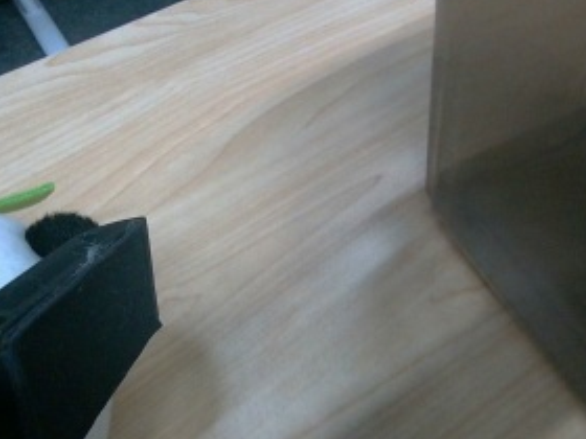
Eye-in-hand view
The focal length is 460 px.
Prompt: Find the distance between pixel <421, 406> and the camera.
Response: 0.14 meters

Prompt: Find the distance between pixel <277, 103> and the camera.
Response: 0.23 meters

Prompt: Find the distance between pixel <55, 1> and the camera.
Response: 1.56 meters

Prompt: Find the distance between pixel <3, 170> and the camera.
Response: 0.23 meters

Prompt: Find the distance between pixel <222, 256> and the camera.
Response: 0.19 meters

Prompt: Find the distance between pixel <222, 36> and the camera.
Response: 0.27 meters

